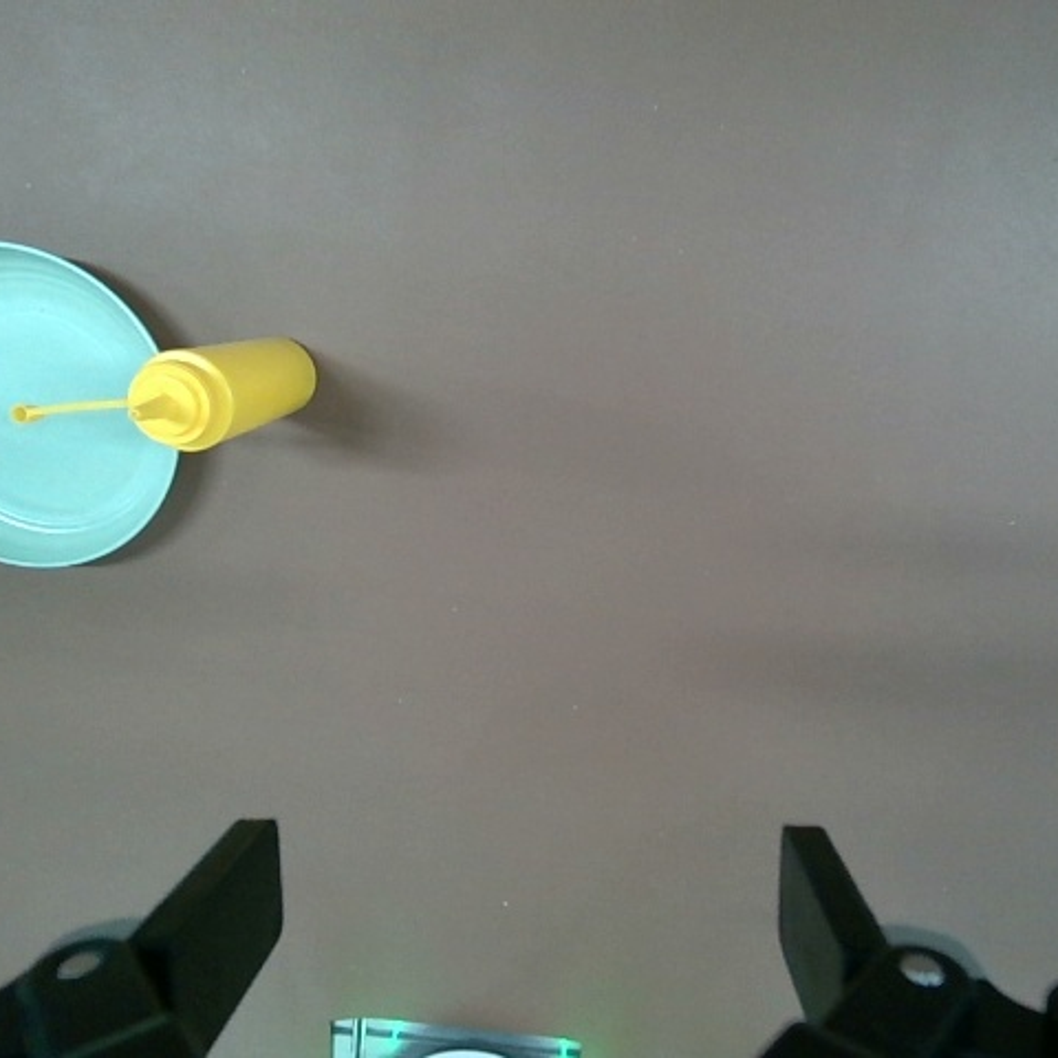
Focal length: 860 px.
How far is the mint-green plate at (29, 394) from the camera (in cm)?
53.3
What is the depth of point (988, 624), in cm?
56.9
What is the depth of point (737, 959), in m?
0.643
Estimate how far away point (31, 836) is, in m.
0.624
